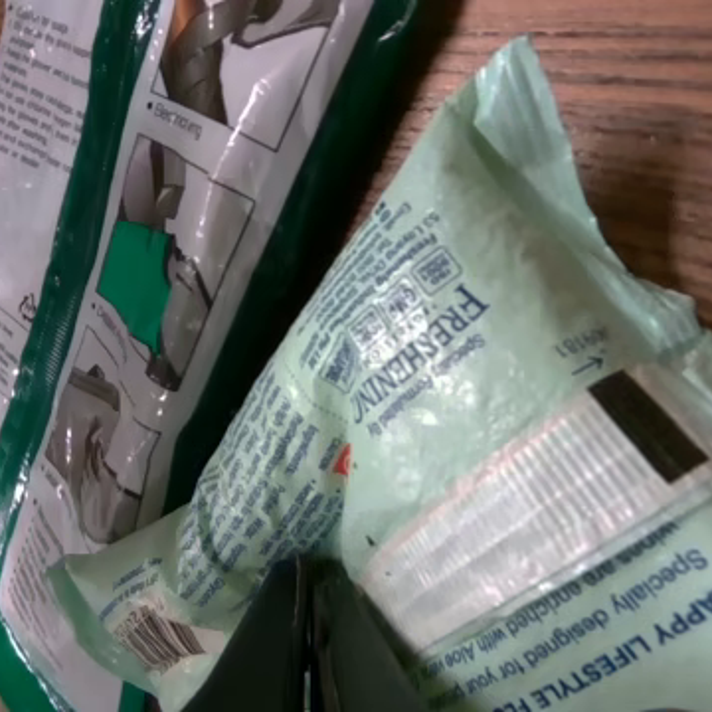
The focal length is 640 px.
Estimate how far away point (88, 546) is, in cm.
14.0
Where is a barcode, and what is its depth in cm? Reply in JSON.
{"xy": [163, 641], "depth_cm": 11.2}
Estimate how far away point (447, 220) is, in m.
0.08
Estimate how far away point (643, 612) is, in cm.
6.3
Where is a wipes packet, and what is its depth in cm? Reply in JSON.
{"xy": [501, 428], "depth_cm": 7.0}
